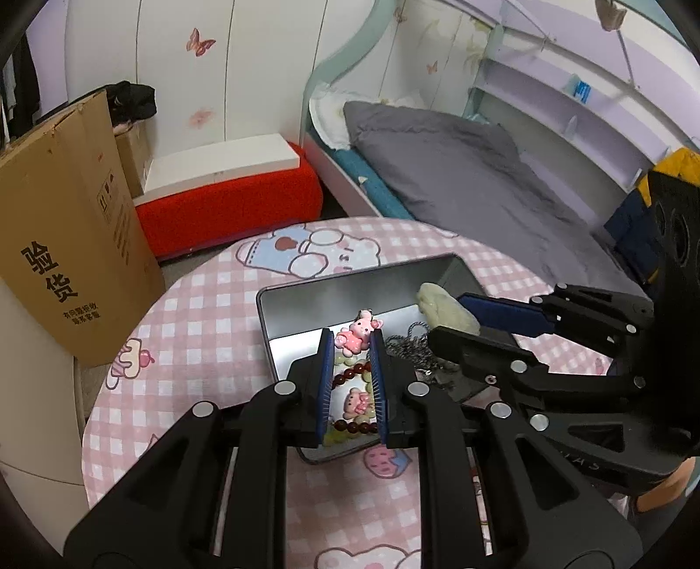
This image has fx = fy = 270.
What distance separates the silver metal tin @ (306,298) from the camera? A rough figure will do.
approx. 16 cm
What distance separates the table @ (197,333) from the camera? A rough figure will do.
approx. 18 cm
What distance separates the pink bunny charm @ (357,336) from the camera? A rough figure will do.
approx. 13 cm
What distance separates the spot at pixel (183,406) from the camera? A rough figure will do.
approx. 14 cm
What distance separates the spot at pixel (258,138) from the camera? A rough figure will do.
approx. 110 cm
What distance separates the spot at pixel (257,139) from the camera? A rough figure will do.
approx. 109 cm
